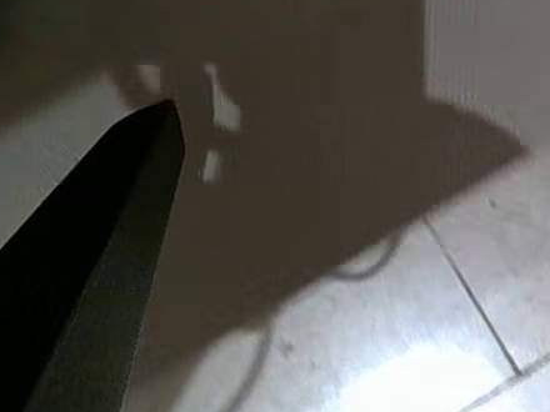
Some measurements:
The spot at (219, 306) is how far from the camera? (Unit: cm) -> 21.3 cm
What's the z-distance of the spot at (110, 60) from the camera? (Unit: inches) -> 8.7 in
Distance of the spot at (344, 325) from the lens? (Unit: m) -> 0.648 m
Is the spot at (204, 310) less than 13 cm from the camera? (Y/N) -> N
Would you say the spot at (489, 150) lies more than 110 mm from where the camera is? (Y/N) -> Y
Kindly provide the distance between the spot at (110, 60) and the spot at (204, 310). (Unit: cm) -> 6.9 cm
